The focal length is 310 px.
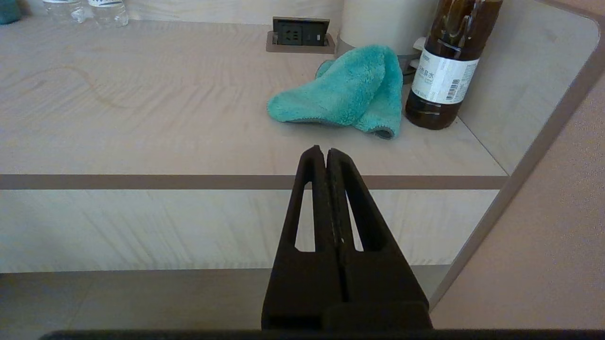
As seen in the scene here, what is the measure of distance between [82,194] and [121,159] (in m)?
0.050

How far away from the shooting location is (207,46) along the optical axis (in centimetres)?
57.2

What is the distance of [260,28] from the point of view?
0.671 meters

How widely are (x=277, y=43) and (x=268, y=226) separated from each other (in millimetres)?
403

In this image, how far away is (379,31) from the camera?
1.416ft

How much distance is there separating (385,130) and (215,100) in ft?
0.778

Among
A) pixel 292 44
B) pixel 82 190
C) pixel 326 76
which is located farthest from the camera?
pixel 292 44

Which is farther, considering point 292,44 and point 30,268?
point 292,44

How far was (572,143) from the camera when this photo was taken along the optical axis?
27.5cm

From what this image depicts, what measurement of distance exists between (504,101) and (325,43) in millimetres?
382

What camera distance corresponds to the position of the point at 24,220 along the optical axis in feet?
1.053

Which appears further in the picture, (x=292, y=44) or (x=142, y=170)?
(x=292, y=44)

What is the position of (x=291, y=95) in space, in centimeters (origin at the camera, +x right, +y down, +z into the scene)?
(-1.5, -9.6, 38.2)

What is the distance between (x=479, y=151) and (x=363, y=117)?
0.466 feet

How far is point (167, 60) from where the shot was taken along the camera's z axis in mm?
515

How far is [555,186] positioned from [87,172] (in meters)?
0.463

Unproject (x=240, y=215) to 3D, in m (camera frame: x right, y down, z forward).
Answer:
(-0.071, 0.048, 0.340)

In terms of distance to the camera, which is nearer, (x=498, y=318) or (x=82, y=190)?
(x=82, y=190)

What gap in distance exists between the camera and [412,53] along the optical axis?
44.8 centimetres

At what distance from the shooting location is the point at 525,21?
11.61 inches

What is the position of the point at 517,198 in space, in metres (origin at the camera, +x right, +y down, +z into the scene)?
(0.242, 0.030, 0.339)

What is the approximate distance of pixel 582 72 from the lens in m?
0.248

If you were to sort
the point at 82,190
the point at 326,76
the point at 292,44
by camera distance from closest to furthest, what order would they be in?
the point at 82,190, the point at 326,76, the point at 292,44
